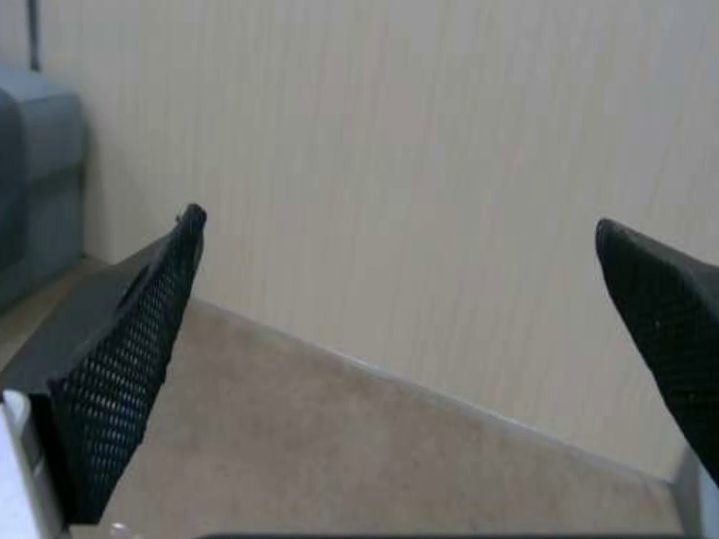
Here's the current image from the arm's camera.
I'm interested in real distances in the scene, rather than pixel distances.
Estimate the distance that separates the point at (x=74, y=172) and the point at (x=308, y=496). -> Roughly 26.0 inches.
Calculate the distance from the point at (x=353, y=461) to the point at (x=43, y=60). -> The distance is about 32.1 inches.
How far off is the point at (x=564, y=90) from whoever took this picture? -> Estimated at 28.6 inches.
